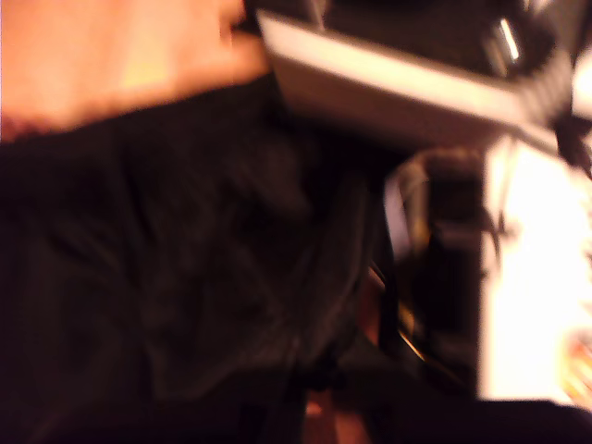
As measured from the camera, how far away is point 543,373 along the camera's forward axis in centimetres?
27.8

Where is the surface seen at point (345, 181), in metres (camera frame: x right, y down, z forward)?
(0.031, -0.038, 0.328)

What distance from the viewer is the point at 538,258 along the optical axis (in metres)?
0.295

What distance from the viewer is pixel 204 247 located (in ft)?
1.084

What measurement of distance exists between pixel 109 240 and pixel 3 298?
90 millimetres

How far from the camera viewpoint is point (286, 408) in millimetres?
90

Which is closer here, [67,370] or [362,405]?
[362,405]

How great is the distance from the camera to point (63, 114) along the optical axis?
1.187 ft

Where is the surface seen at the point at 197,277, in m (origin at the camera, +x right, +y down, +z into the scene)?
(-0.085, 0.037, 0.326)

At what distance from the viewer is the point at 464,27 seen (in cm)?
32.4

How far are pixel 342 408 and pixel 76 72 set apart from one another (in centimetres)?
38.5

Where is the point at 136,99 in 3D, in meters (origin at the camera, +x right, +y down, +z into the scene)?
(-0.145, -0.112, 0.358)

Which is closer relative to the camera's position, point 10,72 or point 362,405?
point 362,405

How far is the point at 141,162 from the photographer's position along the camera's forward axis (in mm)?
335

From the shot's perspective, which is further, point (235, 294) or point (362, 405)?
point (235, 294)

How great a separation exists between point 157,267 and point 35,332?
0.335 feet

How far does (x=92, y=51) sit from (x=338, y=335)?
0.375 meters

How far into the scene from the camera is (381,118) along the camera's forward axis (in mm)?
329

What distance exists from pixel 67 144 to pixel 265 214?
172 mm

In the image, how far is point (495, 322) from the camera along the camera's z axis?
0.289 metres

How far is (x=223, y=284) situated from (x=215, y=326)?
32mm
